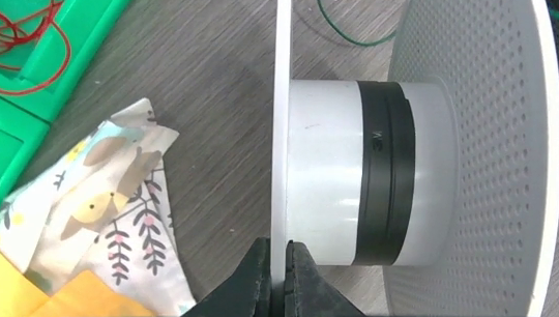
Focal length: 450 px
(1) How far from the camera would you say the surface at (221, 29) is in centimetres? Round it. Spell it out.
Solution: Thirty-two centimetres.
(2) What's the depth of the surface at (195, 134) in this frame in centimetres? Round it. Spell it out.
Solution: Thirty-one centimetres.
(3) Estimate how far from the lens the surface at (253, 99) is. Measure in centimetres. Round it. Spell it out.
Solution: Thirty-one centimetres.
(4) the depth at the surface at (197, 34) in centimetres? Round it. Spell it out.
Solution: Thirty-one centimetres.
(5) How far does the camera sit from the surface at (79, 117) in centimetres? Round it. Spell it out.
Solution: Thirty centimetres.
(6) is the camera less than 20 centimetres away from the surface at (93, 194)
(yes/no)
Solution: No.
